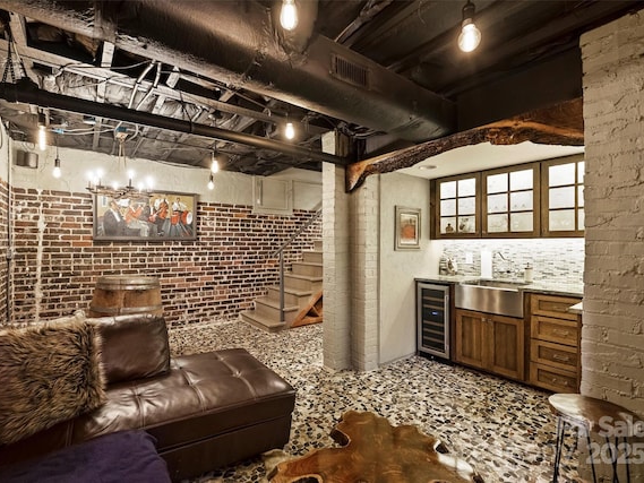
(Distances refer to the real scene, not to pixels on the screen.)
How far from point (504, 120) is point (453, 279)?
1824mm

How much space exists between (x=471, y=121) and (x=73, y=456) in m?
3.08

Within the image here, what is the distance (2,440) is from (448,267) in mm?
4053

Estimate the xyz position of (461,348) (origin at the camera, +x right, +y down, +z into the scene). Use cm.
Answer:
(145, 113, 337)

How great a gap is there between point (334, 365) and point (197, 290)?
265 centimetres

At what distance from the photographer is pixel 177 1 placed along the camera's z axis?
1.19 metres

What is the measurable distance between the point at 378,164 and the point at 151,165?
3.32 metres

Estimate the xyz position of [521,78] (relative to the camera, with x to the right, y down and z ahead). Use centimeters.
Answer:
(138, -114, 226)

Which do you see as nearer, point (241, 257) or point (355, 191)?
point (355, 191)

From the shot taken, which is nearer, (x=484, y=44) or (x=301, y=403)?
(x=484, y=44)

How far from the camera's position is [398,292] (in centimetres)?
355

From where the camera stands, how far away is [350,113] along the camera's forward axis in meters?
1.95

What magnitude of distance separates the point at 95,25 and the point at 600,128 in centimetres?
239

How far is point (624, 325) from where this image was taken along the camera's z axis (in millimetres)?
1650

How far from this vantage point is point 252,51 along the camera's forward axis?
142cm

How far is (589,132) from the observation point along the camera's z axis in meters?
1.76

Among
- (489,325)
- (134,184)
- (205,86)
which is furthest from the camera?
(134,184)

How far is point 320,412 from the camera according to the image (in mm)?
2439

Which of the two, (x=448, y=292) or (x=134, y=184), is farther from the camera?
(x=134, y=184)

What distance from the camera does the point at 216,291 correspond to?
501 centimetres

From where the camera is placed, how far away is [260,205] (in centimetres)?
536

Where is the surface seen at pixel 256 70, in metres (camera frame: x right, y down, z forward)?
(-0.31, -0.81, 1.48)

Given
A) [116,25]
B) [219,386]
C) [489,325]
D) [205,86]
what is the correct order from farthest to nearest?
1. [489,325]
2. [205,86]
3. [219,386]
4. [116,25]
